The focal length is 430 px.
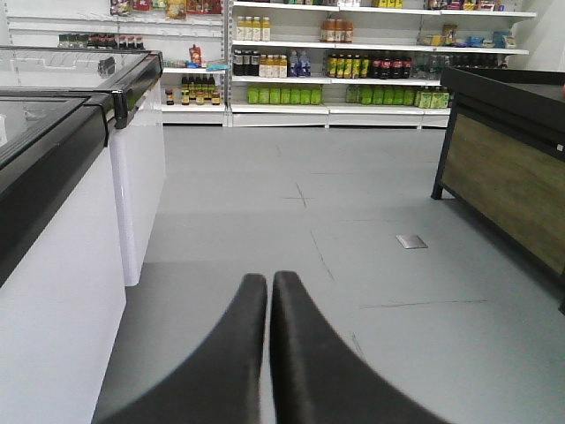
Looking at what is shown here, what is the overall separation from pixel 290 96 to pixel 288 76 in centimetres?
19.4

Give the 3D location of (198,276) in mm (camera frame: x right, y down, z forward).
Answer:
(-304, 338, 1789)

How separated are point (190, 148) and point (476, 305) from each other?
2.281m

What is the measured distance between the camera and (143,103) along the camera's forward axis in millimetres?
1272

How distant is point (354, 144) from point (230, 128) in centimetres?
110.1

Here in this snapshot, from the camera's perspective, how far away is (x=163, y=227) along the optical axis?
2.160 meters

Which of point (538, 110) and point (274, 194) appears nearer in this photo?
point (538, 110)

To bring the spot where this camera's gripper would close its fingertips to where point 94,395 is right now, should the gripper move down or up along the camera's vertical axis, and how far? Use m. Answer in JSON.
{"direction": "down", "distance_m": 0.333}

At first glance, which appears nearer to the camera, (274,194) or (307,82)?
(274,194)

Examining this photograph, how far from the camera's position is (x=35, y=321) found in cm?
54.4

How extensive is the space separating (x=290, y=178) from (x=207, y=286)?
126.2 centimetres

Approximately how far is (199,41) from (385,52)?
1751 millimetres

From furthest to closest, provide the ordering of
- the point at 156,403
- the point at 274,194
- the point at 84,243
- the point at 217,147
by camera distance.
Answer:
1. the point at 217,147
2. the point at 274,194
3. the point at 84,243
4. the point at 156,403

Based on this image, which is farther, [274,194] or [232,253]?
[274,194]

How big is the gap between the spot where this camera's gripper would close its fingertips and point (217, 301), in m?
1.579

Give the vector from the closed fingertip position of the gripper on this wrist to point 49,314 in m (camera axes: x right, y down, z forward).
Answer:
(-0.297, 0.131, 0.468)

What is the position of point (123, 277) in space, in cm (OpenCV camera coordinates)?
(-35.6, 20.2, 104.8)

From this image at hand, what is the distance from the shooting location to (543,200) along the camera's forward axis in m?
1.777

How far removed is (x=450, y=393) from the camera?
1.299 m

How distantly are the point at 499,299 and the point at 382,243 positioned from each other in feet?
1.795

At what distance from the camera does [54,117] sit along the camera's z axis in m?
0.735

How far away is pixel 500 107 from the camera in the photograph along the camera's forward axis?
1.922m

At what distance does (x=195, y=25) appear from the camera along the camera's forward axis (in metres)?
3.926

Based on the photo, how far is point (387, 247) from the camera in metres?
2.075

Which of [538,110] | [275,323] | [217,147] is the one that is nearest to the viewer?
[275,323]

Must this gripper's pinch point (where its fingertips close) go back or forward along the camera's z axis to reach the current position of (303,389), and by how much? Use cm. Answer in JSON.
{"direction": "back", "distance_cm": 5.2}

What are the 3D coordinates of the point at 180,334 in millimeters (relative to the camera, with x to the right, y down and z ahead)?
(-309, 474, 1475)
